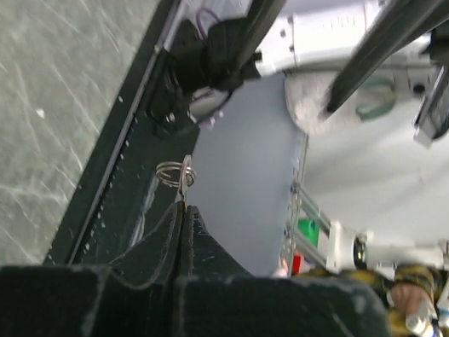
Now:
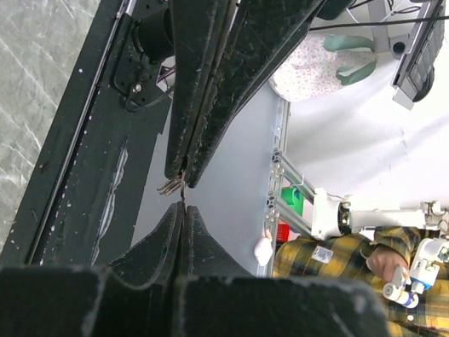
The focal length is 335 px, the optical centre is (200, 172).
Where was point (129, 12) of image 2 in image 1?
[166, 48]
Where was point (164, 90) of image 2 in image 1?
[195, 121]
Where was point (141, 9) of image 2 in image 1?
[178, 46]
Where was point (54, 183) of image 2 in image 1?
[91, 203]
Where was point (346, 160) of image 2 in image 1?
[361, 194]
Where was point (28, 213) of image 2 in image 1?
[67, 231]
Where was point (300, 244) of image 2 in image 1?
[314, 276]
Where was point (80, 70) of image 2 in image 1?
[120, 99]
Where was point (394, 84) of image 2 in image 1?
[416, 124]
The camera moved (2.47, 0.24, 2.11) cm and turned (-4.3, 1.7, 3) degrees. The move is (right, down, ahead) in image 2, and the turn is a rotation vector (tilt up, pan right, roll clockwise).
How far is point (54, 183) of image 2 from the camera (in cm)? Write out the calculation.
Same point in image 1: (91, 203)
Lens distortion: small
With the camera's turn undone = (91, 203) rotated by (4.3, -1.7, -3) degrees = (82, 184)
Shift in x = 82 − 54 = 28 px
Pixels from centre = 82 − 200 = -118 px
Depth = (focal length × move right − pixels from centre × move ahead) / shift = (335 × 2.47 − (-118) × 2.11) / 28 = (827.45 − (-248.98)) / 28 = 1076.43 / 28 = 38.4 cm
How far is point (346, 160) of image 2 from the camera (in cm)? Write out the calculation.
Same point in image 1: (361, 194)
Lens distortion: small
With the camera's turn undone = (361, 194) rotated by (4.3, -1.7, -3) degrees = (349, 161)
Shift in x = 349 − 346 = 3 px, too small to triangulate
Depth by eye ≈ 159.3 cm
